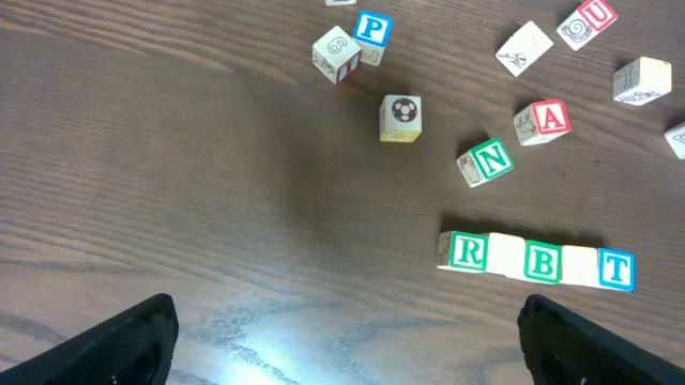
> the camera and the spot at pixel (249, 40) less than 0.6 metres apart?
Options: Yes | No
Yes
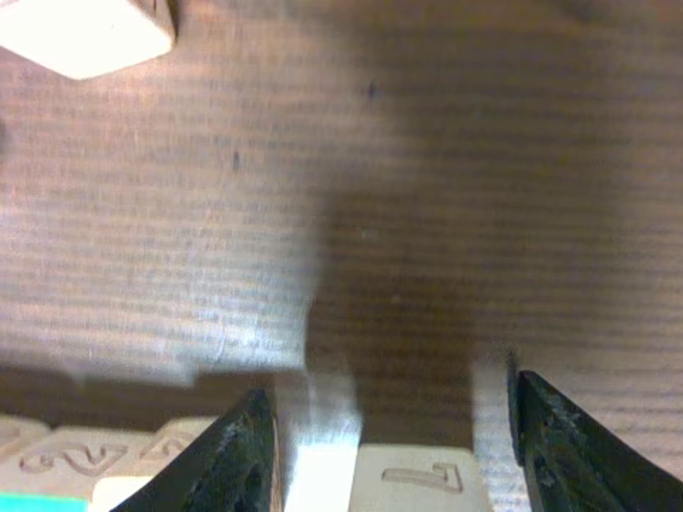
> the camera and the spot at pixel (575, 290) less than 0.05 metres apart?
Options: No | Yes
No
